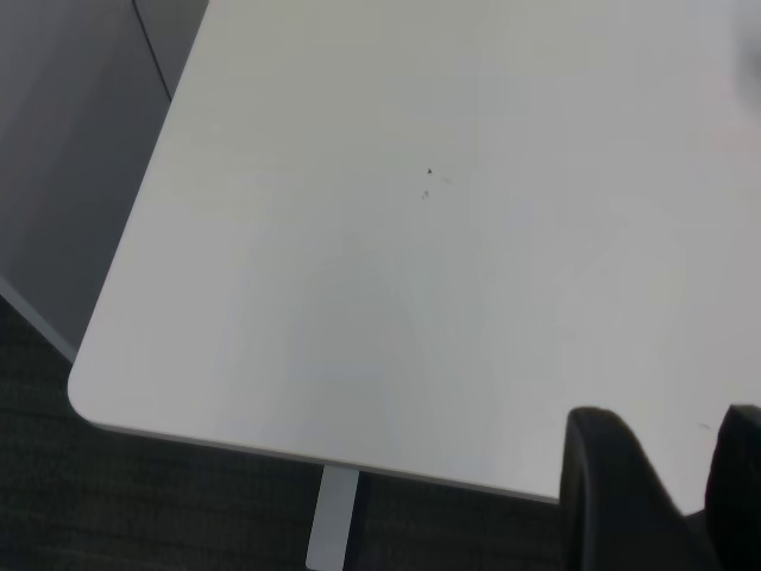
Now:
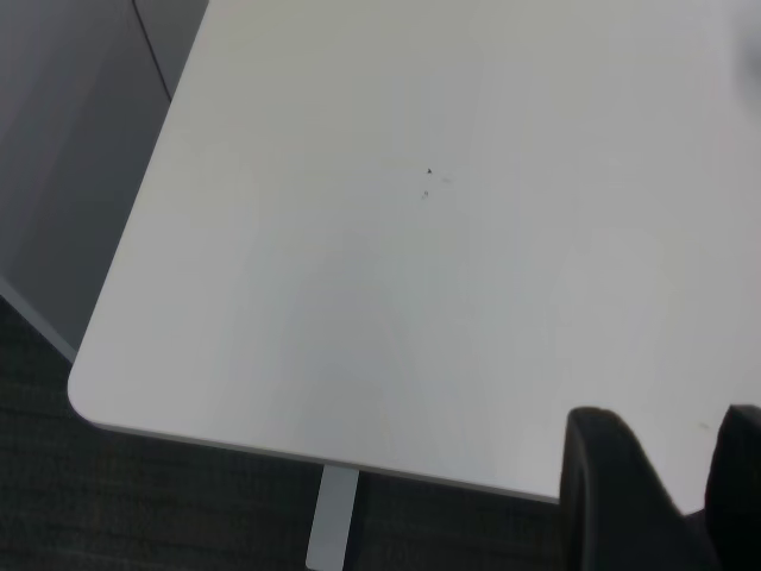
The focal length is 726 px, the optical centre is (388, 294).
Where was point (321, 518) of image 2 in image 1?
[321, 518]
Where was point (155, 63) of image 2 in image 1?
[155, 63]
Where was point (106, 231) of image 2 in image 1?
[106, 231]
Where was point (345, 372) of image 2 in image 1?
[345, 373]
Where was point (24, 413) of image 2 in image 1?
[24, 413]
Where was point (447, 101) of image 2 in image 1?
[448, 101]
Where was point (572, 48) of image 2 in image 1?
[573, 48]
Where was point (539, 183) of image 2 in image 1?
[539, 183]
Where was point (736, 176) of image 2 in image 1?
[737, 176]
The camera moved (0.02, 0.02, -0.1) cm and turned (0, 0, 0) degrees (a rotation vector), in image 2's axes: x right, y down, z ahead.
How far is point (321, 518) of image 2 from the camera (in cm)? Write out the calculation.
Same point in image 1: (321, 518)
Lens distortion: small
With the camera's turn undone = (321, 518) rotated by (0, 0, 0) degrees = (321, 518)
Disparity in x = 321 - 321 = 0 px, too small to triangulate
Depth by eye ~ 112.2 cm
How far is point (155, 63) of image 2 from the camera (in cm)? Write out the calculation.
Same point in image 1: (155, 63)
Lens distortion: small
With the camera's turn undone = (155, 63) rotated by (0, 0, 0) degrees = (155, 63)
Disparity in x = 155 - 155 = 0 px, too small to triangulate
Depth by eye ~ 112.6 cm
